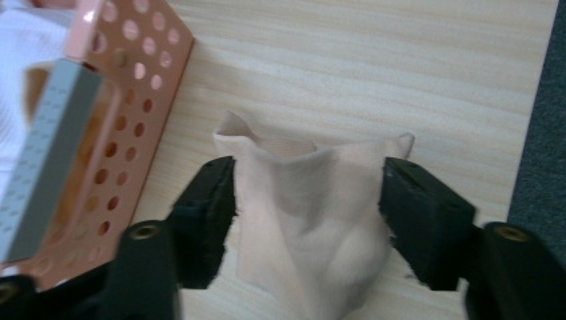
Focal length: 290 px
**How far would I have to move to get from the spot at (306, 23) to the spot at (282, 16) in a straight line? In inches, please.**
0.7 in.

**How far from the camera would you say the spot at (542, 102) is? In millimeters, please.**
716 mm.

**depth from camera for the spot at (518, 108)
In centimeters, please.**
14.9 cm.

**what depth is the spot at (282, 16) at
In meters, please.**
0.186 m.

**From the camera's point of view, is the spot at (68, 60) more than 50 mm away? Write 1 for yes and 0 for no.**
1

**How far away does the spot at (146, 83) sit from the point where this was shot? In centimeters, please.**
16.2 cm.

